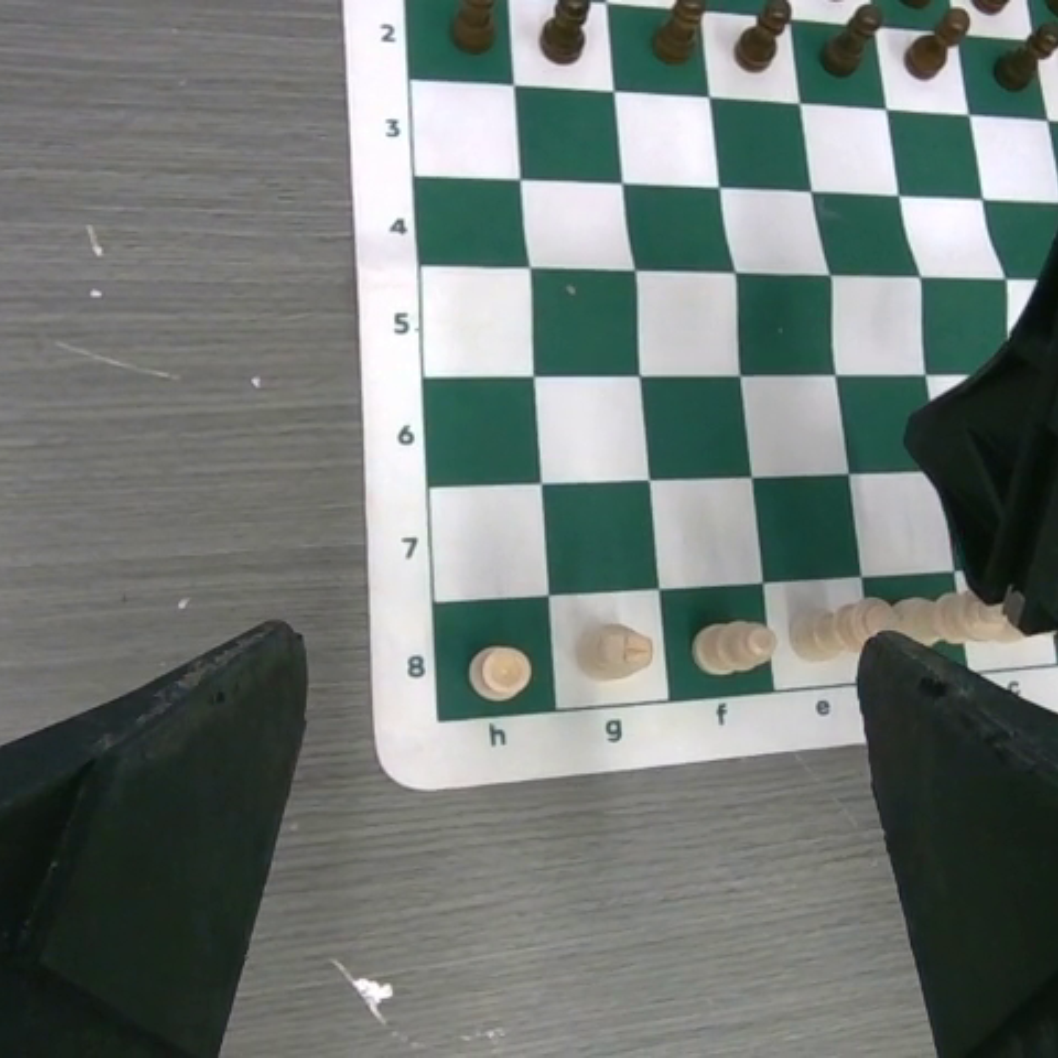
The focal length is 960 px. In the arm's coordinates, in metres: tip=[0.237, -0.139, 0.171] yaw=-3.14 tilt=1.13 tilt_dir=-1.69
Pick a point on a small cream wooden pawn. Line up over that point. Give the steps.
Small cream wooden pawn: pixel (735, 644)
Going straight down, the gripper lands at: (467, 707)
Offset right in the image ≈ 0.079 m
Offset up in the image ≈ 0.018 m
Image right, in the arm's axes = (cos(yaw), sin(yaw)) = (cos(-3.14), sin(-3.14)) = (-1.000, -0.002)
Image up, in the arm's axes = (-sin(yaw), cos(yaw)) = (0.002, -1.000)
Move = offset right × image right + offset up × image up = 0.079 × (-1.000, -0.002) + 0.018 × (0.002, -1.000) = (-0.079, -0.018) m
Target = tip + move = (0.237, -0.139) + (-0.079, -0.018) = (0.158, -0.157) m
Length of the move = √((-0.079)² + (-0.018)²) = 0.081 m
Lined up to begin with (within 0.02 m)? 0.081 ≥ 0.02, so no
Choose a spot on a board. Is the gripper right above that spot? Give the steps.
Board: pixel (702, 254)
Going straight down, the gripper lands at: (467, 707)
Offset right in the image ≈ 0.078 m
Offset up in the image ≈ 0.160 m
Image right, in the arm's axes = (cos(yaw), sin(yaw)) = (cos(-3.14), sin(-3.14)) = (-1.000, -0.002)
Image up, in the arm's axes = (-sin(yaw), cos(yaw)) = (0.002, -1.000)
Move = offset right × image right + offset up × image up = 0.078 × (-1.000, -0.002) + 0.160 × (0.002, -1.000) = (-0.078, -0.160) m
Target = tip + move = (0.237, -0.139) + (-0.078, -0.160) = (0.159, -0.299) m
Length of the move = √((-0.078)² + (-0.160)²) = 0.178 m
Lined up (within 0.02 m)? 0.178 ≥ 0.02, so no
